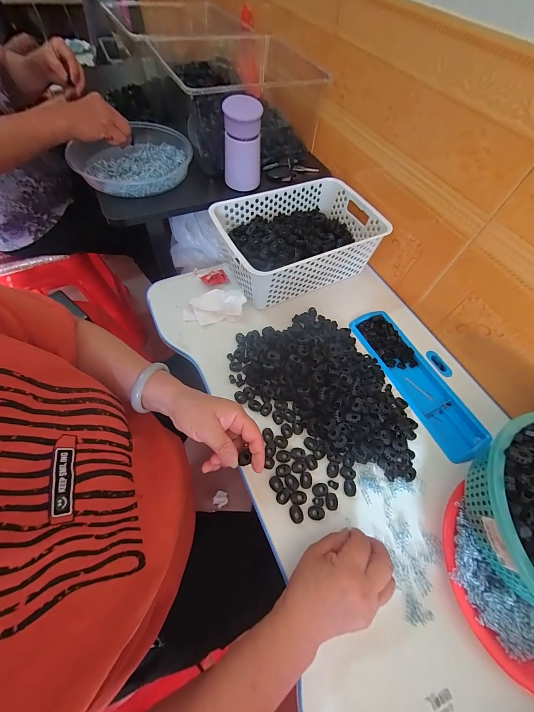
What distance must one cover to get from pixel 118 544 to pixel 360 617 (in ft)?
0.828

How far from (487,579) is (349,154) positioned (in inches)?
30.22

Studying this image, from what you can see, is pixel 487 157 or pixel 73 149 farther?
pixel 73 149

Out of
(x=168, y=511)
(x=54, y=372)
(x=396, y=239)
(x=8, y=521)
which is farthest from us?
(x=396, y=239)

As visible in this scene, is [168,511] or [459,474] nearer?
[168,511]

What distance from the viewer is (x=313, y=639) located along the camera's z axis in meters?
0.269

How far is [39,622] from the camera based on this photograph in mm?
185

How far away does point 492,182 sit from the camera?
37.5 cm

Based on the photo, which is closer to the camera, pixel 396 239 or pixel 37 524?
pixel 37 524

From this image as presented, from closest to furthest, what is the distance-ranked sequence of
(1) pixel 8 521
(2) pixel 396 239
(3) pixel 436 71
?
(1) pixel 8 521, (3) pixel 436 71, (2) pixel 396 239

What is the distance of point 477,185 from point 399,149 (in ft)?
0.529

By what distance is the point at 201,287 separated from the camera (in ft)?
1.820

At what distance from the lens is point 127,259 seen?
60.94 inches

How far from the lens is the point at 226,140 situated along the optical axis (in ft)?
1.707

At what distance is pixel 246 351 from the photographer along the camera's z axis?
48.3 cm

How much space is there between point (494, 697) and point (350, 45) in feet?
3.315

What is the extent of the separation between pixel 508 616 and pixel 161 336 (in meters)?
0.609

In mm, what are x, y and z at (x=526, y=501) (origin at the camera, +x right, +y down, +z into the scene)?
(264, 148, 275)

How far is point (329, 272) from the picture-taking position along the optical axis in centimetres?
53.5

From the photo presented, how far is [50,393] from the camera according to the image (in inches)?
10.60

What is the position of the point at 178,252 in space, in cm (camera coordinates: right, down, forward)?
(-21.1, -24.8, 64.5)

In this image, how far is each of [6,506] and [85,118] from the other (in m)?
0.689

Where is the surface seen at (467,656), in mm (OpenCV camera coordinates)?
(229, 343, 307)
